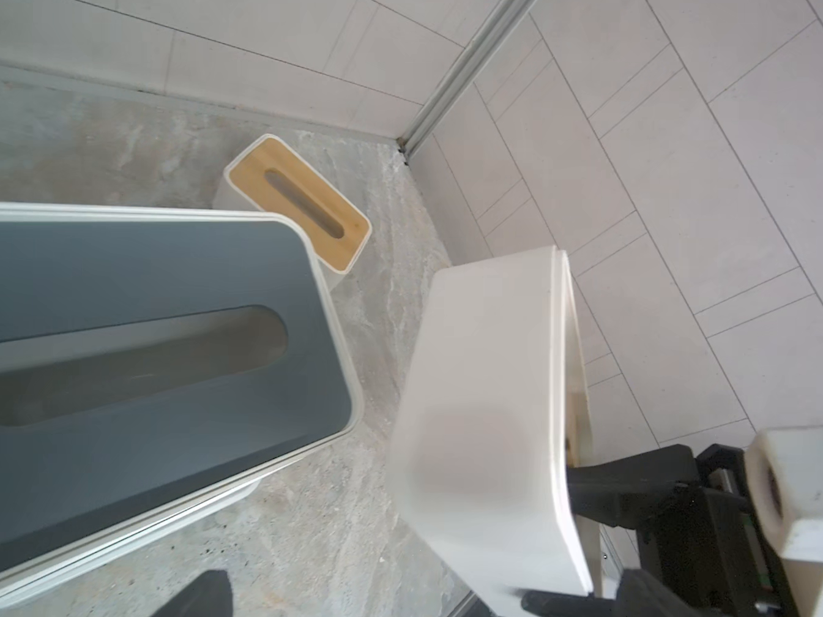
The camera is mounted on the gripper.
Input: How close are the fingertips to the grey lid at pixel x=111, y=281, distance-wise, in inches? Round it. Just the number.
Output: 7
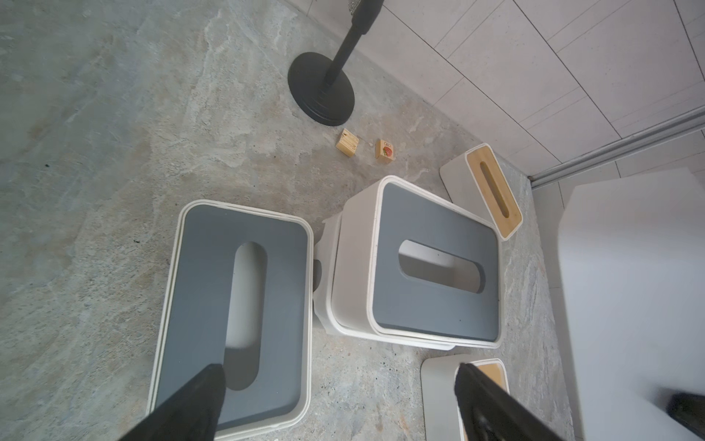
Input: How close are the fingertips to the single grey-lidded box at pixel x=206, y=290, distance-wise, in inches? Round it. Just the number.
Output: 6
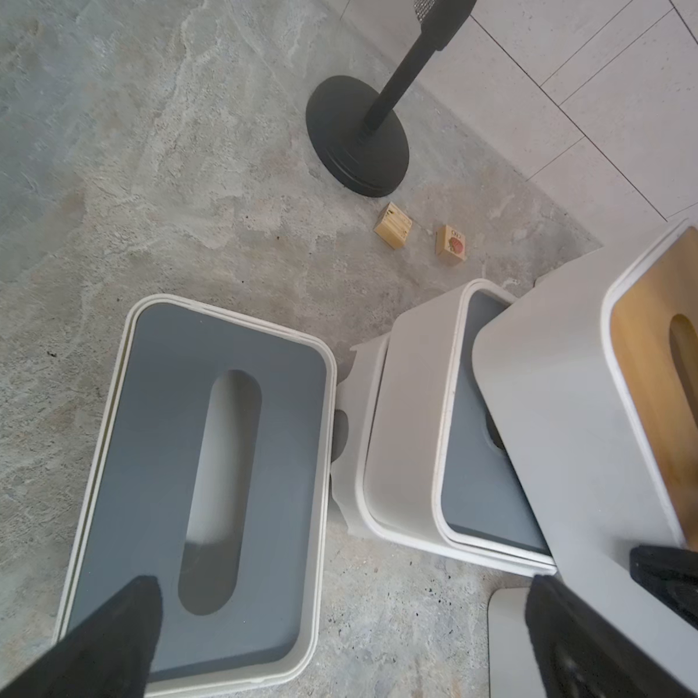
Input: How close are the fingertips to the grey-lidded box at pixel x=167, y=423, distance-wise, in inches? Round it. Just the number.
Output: 6
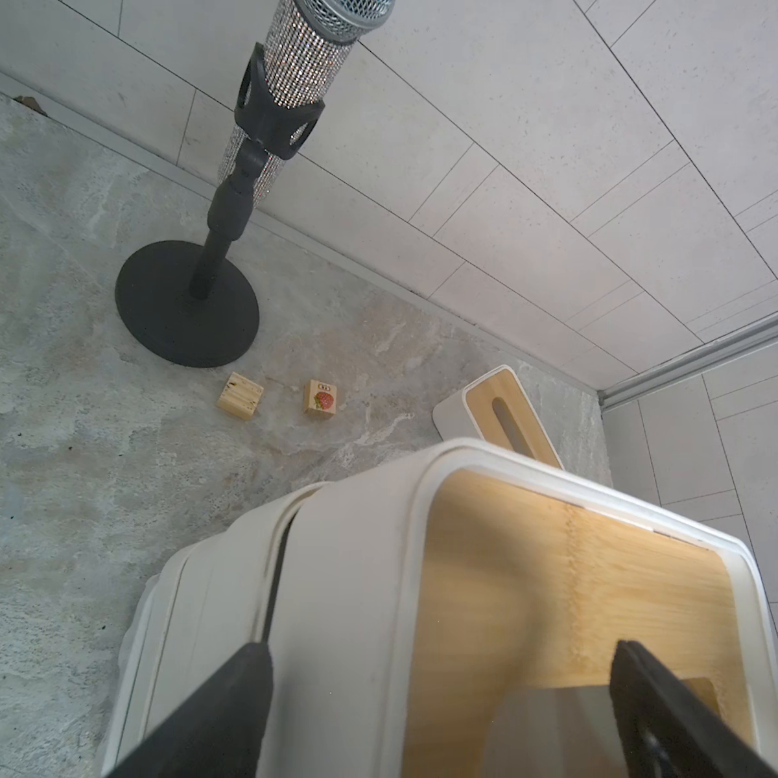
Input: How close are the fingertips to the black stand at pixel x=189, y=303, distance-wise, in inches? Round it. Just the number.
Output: 15
